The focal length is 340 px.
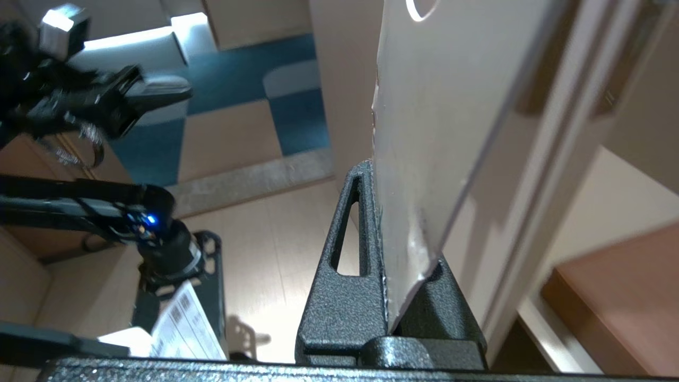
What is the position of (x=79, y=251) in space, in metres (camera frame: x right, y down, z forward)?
(-1.077, 0.244, 1.398)

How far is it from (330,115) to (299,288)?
0.604m

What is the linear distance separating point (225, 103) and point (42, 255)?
125.4 cm

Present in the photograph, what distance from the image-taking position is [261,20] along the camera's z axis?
291.4 centimetres

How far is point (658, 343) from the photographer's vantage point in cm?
45.2

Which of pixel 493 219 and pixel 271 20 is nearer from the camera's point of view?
pixel 493 219

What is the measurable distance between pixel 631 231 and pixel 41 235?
6.008 ft

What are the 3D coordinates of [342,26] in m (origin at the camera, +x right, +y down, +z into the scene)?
(0.003, -0.368, 0.763)

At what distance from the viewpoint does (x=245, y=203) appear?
1511 mm

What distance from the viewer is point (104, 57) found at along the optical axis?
8.244ft

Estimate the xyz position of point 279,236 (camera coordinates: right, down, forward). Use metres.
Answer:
(-0.243, 0.175, 1.352)

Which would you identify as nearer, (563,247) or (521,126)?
(521,126)

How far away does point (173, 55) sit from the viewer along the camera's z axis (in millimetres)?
2653

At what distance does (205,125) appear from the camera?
2.016 meters

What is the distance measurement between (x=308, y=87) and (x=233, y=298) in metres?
1.457

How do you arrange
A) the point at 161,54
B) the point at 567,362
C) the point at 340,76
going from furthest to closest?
the point at 161,54
the point at 340,76
the point at 567,362

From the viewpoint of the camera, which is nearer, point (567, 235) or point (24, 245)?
point (567, 235)

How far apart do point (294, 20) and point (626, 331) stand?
3.169 metres

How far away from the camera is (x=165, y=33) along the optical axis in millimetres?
2565

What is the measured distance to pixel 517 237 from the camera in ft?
1.309

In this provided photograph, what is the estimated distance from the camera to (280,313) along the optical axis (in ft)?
3.664

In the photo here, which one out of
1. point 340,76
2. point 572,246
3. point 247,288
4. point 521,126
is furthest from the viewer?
point 247,288

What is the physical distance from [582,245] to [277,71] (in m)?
2.215
